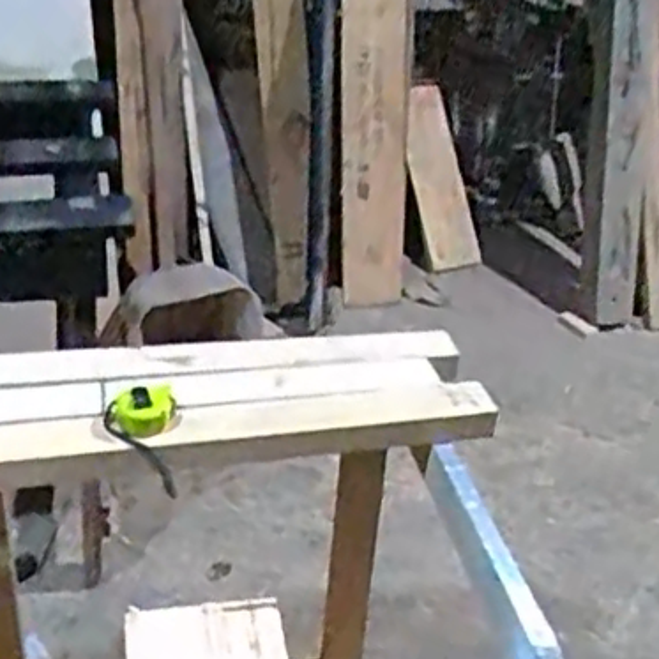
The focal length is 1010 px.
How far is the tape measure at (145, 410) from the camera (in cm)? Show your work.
Edge pixels: (106, 410), (176, 410)
Actual size ≈ 7.5 cm
Size in the image = 176 - 106 = 70 px
Depth = focal length * actual size / size in the image = 1010 * 7.5 / 70 = 108.2 cm
